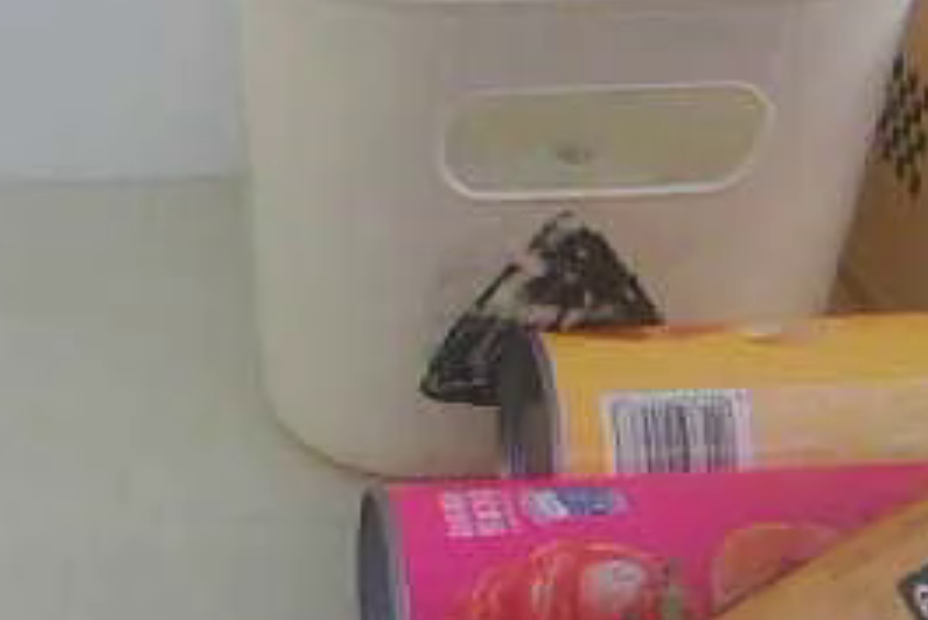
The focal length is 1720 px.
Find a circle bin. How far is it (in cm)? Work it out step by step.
Pixel: (576, 29)
Endpoints: (250, 137), (879, 100)
Span in the image = √((879 − 250)² + (137 − 100)²) = 630 px
Actual span ≈ 16.0 cm
Distance = focal length × actual span / span in the image = 1720 × 16.0 / 630 = 43.7 cm
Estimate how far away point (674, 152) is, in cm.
50.8
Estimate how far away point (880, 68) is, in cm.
43.8
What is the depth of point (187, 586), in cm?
46.6
